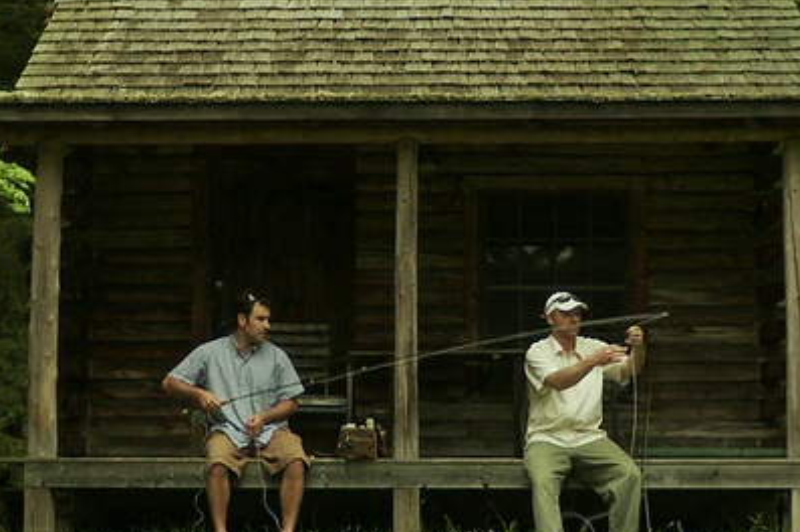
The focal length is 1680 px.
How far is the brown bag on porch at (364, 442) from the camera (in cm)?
1170.3
